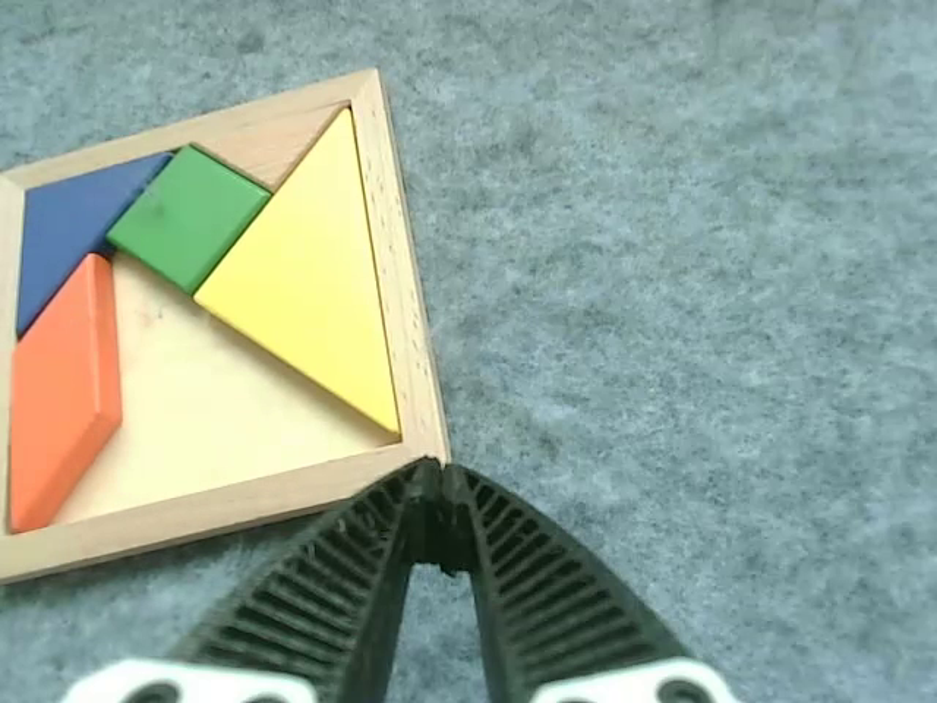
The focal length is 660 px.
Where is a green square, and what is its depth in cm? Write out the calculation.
Pixel: (189, 216)
Edge pixels: (148, 266), (227, 167)
Span in the image = sqrt((227 - 148)**2 + (266 - 167)**2) = 127 px
Physical span ~ 3.4 cm
Distance from the camera = focal length * physical span / span in the image = 660 * 3.4 / 127 = 17.7 cm
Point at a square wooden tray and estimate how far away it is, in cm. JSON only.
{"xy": [417, 365], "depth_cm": 15.7}
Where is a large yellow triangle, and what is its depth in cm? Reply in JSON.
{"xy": [315, 286], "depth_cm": 16.7}
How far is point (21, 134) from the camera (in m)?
0.214
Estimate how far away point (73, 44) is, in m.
0.224
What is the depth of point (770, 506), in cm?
14.3
